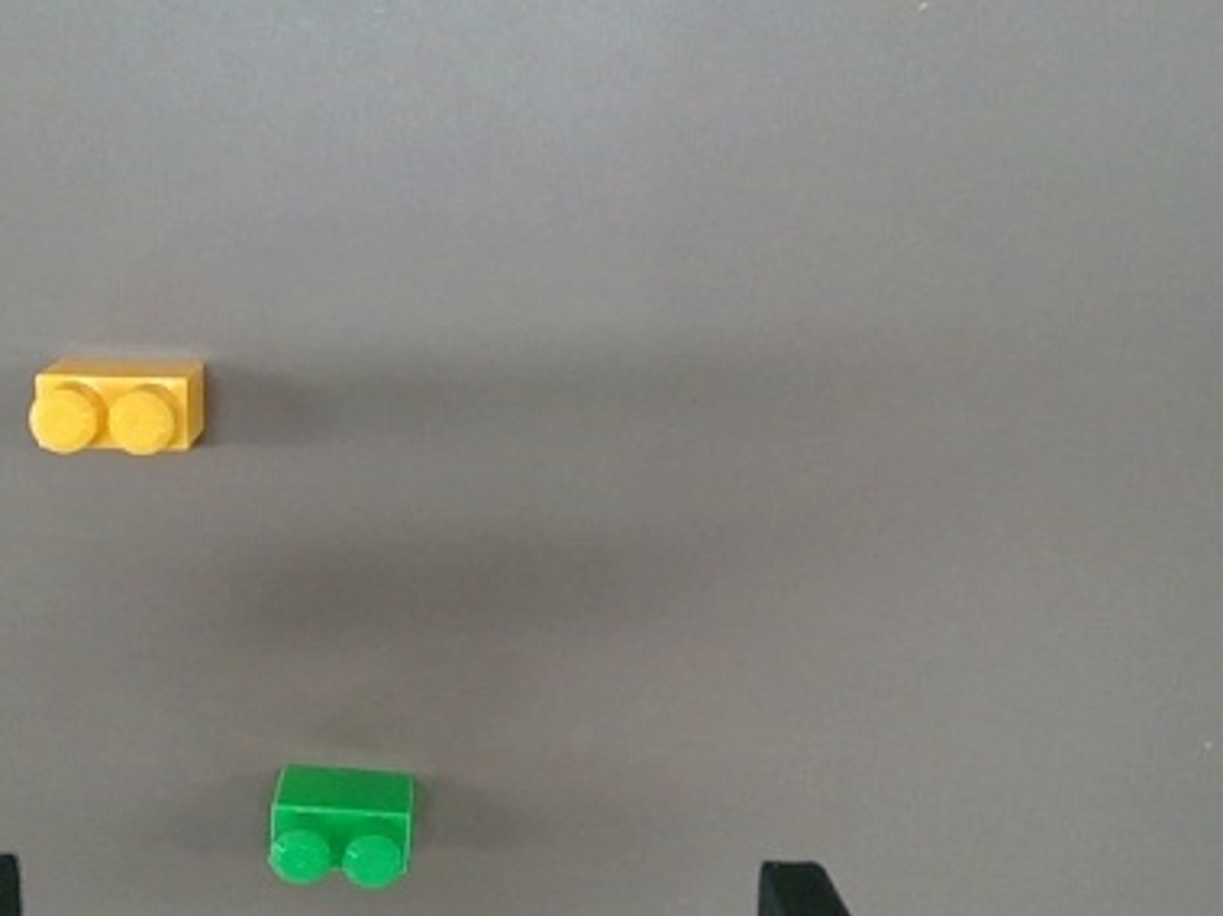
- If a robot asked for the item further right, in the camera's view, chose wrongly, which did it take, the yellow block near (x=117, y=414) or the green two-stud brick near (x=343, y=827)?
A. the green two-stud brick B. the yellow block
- B
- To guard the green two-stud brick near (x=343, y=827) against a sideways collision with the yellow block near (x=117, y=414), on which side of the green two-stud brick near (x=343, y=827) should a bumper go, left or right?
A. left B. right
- A
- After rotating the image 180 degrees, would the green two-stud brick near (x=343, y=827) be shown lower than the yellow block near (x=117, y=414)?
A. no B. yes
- A
